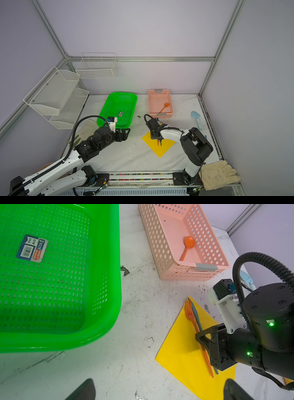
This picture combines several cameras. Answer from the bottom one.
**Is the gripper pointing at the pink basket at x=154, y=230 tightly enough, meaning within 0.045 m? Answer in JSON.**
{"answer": false}

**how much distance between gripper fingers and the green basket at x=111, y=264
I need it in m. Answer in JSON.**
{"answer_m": 0.188}

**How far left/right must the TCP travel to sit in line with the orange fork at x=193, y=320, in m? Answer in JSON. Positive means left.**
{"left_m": -0.088}

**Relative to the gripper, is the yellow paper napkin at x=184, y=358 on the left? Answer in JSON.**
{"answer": false}

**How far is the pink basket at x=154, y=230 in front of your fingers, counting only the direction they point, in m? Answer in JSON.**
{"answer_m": 0.374}

